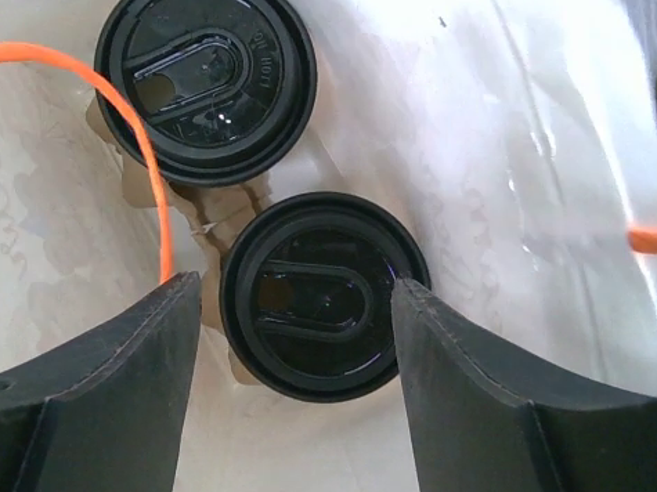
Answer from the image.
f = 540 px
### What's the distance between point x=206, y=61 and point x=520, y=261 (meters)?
Roughly 0.132 m.

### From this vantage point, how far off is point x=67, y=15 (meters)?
It's roughly 0.198 m from the lens.

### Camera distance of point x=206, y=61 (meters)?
Roughly 0.199 m.

